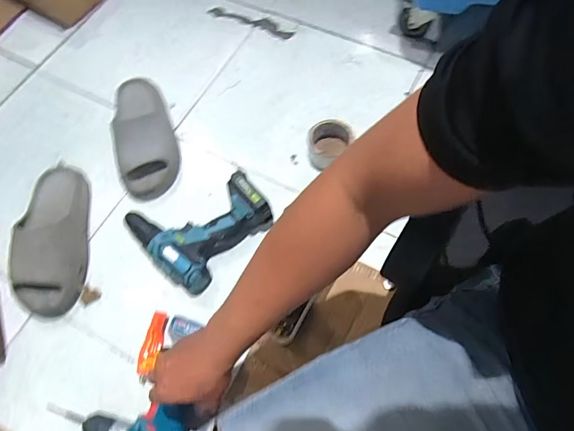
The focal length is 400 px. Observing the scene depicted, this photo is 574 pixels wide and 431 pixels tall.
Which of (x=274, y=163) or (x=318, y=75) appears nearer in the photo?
(x=274, y=163)

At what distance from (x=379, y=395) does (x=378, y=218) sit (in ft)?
0.498

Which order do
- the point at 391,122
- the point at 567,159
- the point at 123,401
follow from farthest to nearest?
the point at 123,401 > the point at 567,159 > the point at 391,122

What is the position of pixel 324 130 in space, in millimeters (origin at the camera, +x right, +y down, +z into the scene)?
(76, -170, 799)

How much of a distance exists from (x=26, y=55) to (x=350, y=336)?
101.0 cm

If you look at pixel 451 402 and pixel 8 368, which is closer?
pixel 451 402

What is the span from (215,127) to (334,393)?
64.2 centimetres

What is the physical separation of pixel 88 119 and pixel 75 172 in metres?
0.144

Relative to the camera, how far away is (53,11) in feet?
3.227

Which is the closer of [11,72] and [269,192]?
[269,192]

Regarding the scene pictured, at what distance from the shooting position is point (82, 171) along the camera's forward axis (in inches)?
31.90

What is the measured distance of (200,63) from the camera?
3.162ft

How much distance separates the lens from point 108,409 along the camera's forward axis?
2.022ft

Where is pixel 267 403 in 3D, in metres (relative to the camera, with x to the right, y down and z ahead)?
(-0.017, 0.167, 0.353)

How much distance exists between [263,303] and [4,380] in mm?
548

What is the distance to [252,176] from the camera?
0.787 meters

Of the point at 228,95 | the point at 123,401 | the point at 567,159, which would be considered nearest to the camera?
the point at 567,159

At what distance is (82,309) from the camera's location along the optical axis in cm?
69.1

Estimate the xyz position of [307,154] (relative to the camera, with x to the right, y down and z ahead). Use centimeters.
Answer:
(4.2, -12.4, 80.6)

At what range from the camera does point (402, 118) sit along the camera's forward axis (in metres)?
0.299

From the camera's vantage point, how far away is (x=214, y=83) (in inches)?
35.53

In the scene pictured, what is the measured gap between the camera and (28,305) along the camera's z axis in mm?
712

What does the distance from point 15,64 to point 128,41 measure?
0.278 metres
